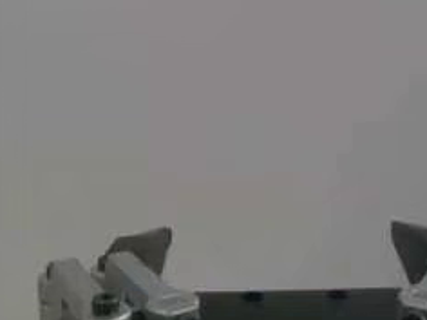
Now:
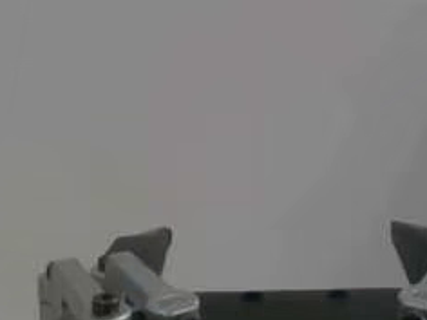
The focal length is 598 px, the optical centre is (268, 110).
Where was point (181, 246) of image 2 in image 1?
out of view
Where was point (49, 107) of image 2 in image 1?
[53, 202]
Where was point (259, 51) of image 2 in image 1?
[263, 139]
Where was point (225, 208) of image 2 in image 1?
hidden
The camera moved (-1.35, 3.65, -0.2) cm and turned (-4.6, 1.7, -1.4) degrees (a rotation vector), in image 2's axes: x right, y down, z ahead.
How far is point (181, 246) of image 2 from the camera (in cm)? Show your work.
Same point in image 1: out of view, so can't triangulate
Estimated depth: about 52.5 cm
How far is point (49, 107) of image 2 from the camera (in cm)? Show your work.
Same point in image 1: (53, 202)
Lens distortion: small
With the camera's turn undone = (53, 202) rotated by (4.6, -1.7, 1.4) degrees = (33, 149)
Parallax in y = 149 - 107 = 42 px
Pixels from centre = 149 - 110 = 39 px
Depth = (focal length * move down - pixels from centre * move ahead) / parallax = (598 * 3.65 - 39 * (-0.2)) / 42 = (2182.7 - (-7.8)) / 42 = 2190.5 / 42 = 52.2 cm
